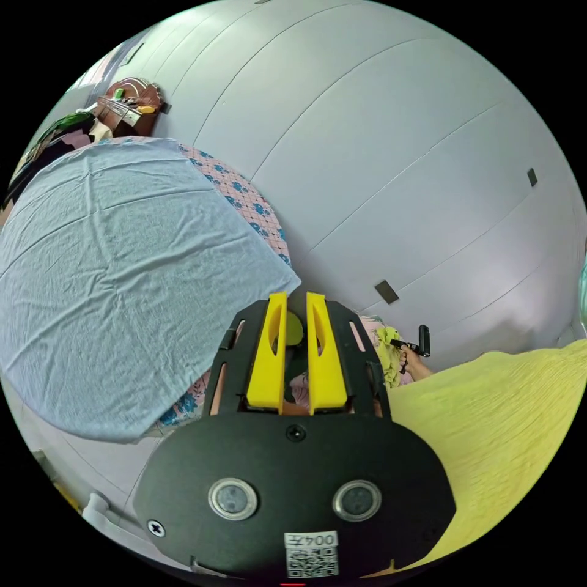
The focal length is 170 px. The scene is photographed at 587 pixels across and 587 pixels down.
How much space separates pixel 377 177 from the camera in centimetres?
78.9

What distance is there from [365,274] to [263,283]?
0.858 m

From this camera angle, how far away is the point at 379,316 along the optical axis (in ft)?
4.492

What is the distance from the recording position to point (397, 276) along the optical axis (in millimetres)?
1121

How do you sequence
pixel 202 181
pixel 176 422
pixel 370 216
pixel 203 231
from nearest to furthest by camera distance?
pixel 176 422 → pixel 203 231 → pixel 202 181 → pixel 370 216

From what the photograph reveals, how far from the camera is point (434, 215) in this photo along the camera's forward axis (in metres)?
0.794

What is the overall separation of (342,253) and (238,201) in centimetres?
74.1

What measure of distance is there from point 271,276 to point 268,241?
0.721 feet

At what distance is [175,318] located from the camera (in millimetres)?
359

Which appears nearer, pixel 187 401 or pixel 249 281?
pixel 187 401

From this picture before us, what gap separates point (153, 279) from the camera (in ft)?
1.183

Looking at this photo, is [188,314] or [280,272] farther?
[280,272]

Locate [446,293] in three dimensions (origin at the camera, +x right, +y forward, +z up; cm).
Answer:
(118.5, 105.3, 4.6)

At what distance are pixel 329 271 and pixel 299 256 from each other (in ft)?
0.825

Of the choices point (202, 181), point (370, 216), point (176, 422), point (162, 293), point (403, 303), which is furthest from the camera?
point (403, 303)

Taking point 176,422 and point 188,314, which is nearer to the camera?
point 176,422

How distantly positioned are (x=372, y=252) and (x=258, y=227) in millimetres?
754

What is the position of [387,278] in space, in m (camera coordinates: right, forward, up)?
(0.664, 1.156, 0.150)

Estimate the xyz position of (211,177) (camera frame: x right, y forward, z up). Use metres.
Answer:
(-0.476, 0.758, 0.685)

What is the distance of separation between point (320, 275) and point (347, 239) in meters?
0.349

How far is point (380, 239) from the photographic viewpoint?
1011 millimetres

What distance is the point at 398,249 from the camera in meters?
1.007

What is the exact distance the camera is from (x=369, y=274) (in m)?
1.182
